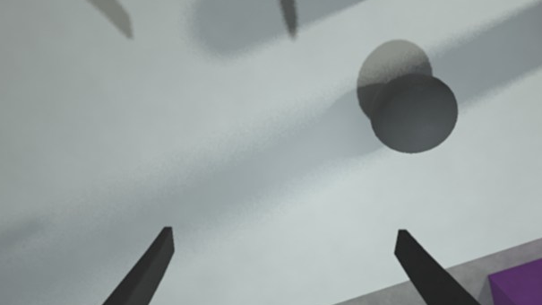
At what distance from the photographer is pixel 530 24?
270 millimetres

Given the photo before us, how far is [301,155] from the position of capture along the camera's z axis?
12.08 inches

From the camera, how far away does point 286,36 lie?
0.268m

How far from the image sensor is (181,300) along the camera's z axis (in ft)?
1.211

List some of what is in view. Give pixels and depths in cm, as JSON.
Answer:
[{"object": "ball", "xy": [414, 113], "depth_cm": 22.9}]

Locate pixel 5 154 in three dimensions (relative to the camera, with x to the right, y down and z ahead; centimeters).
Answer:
(-26.4, 0.2, 29.9)

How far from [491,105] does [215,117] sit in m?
0.262

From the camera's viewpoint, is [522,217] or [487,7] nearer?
[487,7]

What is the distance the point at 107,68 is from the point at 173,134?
81 millimetres

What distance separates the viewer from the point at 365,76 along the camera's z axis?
11.08 inches

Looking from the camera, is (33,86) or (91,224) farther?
(91,224)

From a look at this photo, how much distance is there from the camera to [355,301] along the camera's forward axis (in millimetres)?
1285

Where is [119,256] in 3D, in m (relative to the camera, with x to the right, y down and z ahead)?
(-0.173, 0.118, 0.344)

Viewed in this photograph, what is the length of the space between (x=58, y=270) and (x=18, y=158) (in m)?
0.140

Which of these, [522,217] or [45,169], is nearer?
[45,169]

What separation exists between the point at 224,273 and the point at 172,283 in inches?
2.52

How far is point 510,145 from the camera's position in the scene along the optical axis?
30.8cm

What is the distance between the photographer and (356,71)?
28.0cm
